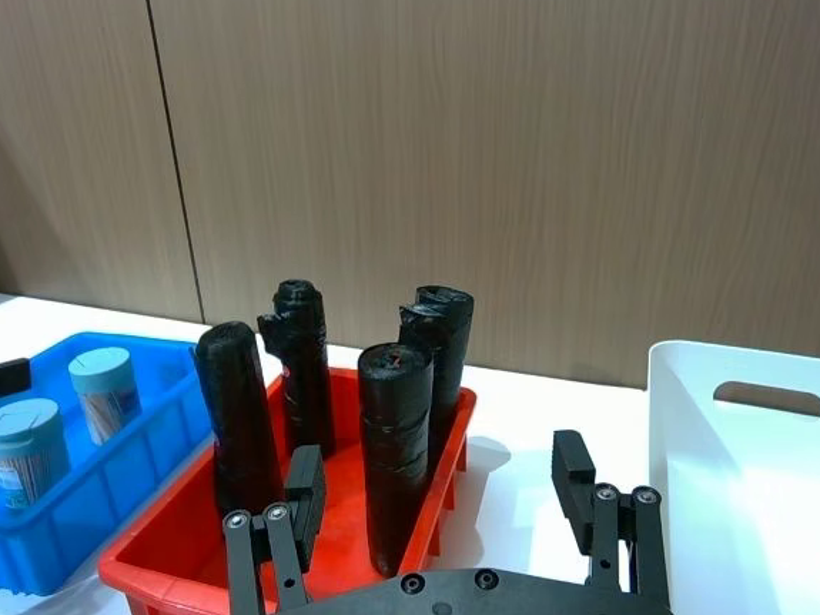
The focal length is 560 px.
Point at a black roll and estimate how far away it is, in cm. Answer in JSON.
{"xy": [248, 481], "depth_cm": 39.0}
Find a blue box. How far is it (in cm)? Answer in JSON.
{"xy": [30, 550], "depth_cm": 35.4}
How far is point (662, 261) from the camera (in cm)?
55.4
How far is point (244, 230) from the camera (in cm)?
69.4
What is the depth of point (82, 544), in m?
0.39
